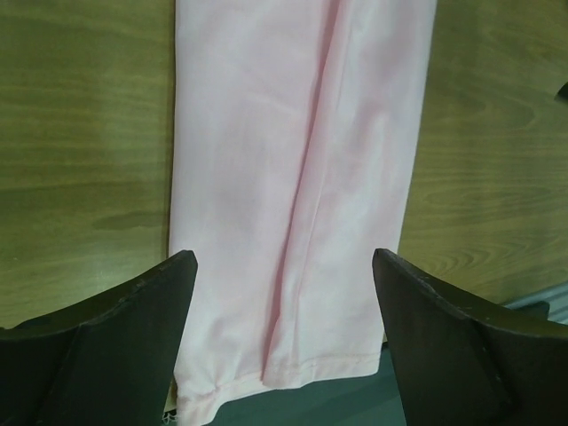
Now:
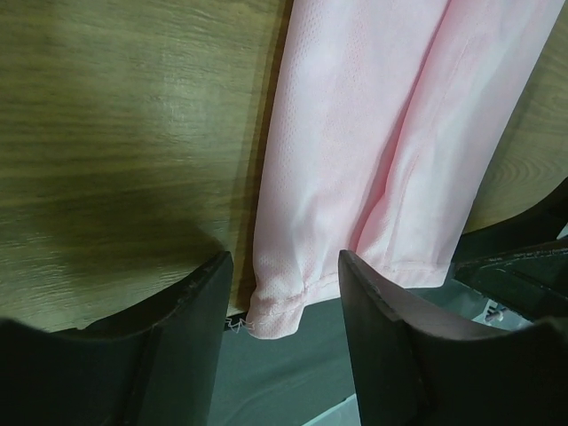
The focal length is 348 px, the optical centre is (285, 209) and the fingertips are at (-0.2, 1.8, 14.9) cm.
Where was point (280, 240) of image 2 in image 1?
[184, 356]
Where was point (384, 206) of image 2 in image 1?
[280, 319]
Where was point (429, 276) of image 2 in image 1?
[355, 367]
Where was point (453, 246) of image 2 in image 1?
[379, 337]
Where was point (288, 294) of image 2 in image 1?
[200, 392]
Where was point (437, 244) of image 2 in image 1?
[359, 337]
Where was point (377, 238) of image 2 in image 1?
[279, 343]
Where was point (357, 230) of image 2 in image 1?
[268, 336]
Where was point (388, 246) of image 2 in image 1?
[292, 348]
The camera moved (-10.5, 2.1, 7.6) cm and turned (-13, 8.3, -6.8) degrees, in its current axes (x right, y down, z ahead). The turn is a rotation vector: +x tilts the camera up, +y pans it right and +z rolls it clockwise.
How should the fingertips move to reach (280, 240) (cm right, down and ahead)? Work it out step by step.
In image 1: (184, 356)
Lens distortion: small
With the camera's turn undone = (184, 356) rotated by (13, -8.3, 6.8) degrees = (123, 260)
Parallax in x = 123 − 280 = -157 px
Pixels from centre = 123 − 285 = -162 px
Depth = (focal length × move right − pixels from centre × move ahead) / parallax = (348 × (-10.5) − (-162) × 7.6) / (-157) = (-3654 − (-1231.2)) / (-157) = -2422.8 / (-157) = 15.4 cm
Right of the camera = (x − centre x) × depth / focal length = (280 − 285) × 15.4 / 348 = -0.2 cm
Down from the camera = (y − centre y) × depth / focal length = (240 − 209) × 15.4 / 348 = 1.4 cm
Offset = (right, down, depth) − fingertips = (-0.2, 1.4, 15.4) − (-0.2, 1.8, 14.9) = (0.0, -0.4, 0.5) cm
Is that point where the fingertips would close? maybe
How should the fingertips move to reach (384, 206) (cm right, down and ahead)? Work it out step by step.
In image 1: (280, 319)
Lens distortion: small
With the camera's turn undone = (280, 319) rotated by (13, -8.3, 6.8) degrees = (222, 233)
Parallax in x = 222 − 384 = -162 px
Pixels from centre = 222 − 285 = -63 px
Depth = (focal length × move right − pixels from centre × move ahead) / parallax = (348 × (-10.5) − (-63) × 7.6) / (-162) = (-3654 − (-478.8)) / (-162) = -3175.2 / (-162) = 19.6 cm
Right of the camera = (x − centre x) × depth / focal length = (384 − 285) × 19.6 / 348 = 5.6 cm
Down from the camera = (y − centre y) × depth / focal length = (206 − 209) × 19.6 / 348 = -0.2 cm
Offset = (right, down, depth) − fingertips = (5.6, -0.2, 19.6) − (-0.2, 1.8, 14.9) = (5.8, -2.0, 4.7) cm
Is that point where the fingertips would close? no
